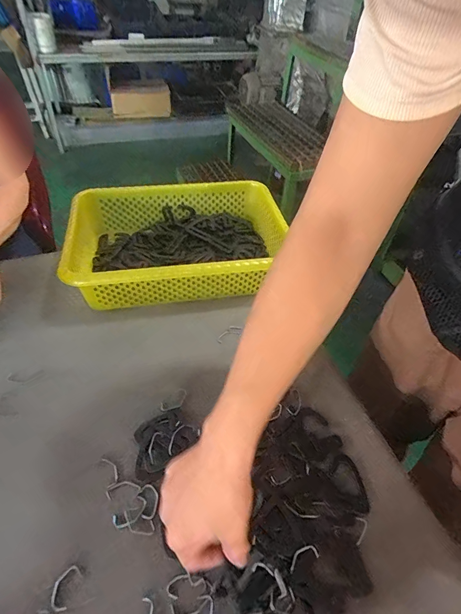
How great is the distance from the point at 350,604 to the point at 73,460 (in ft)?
1.021

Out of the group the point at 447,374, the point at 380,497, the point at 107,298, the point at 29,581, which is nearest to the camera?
the point at 29,581

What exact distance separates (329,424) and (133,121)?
2.554 meters

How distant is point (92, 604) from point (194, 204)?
1.985 ft

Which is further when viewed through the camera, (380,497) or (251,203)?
(251,203)

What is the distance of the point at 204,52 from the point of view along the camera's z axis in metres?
2.159

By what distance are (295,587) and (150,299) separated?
398mm

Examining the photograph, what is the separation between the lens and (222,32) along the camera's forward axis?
7.186 feet

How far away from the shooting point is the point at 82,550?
0.342m

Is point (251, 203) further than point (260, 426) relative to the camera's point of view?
Yes

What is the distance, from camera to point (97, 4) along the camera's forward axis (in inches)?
74.37

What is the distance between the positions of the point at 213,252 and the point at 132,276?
183 mm

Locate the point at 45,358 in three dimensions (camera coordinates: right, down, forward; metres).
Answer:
(-0.252, 0.070, 0.485)

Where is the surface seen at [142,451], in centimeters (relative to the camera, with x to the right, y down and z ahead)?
(-9.9, 16.3, 40.1)

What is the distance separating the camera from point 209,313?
0.562m

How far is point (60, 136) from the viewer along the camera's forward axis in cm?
235.8

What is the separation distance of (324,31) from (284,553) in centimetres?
228.7

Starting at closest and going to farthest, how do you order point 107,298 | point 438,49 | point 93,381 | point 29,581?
1. point 438,49
2. point 29,581
3. point 93,381
4. point 107,298

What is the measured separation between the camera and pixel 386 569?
1.113 feet

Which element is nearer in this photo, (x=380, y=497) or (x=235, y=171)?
(x=380, y=497)

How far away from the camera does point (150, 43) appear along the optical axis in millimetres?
2305

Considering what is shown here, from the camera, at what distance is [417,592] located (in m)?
0.326

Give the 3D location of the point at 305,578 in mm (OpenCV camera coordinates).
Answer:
(70, 253, 331)
